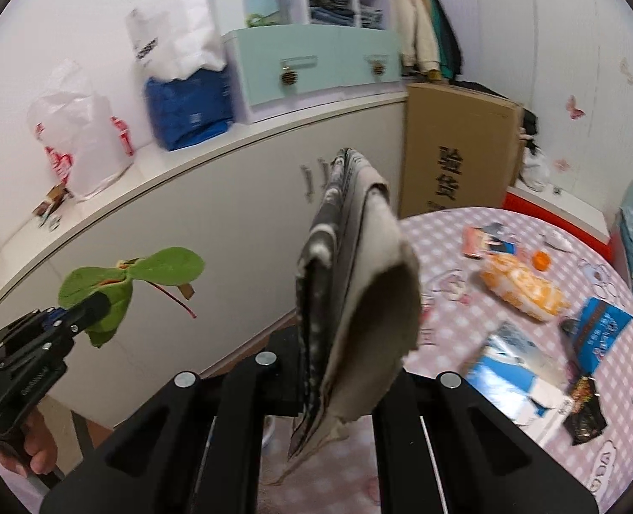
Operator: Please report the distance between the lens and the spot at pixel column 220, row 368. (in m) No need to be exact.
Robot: 0.91 m
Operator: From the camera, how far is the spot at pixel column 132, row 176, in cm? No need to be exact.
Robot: 50 cm
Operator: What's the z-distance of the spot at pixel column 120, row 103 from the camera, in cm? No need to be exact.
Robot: 59 cm
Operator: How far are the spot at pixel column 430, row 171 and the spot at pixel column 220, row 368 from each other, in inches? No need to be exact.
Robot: 46 in
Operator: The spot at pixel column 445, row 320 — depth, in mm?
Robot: 243 mm
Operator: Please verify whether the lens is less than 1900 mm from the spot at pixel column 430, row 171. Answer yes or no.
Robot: yes
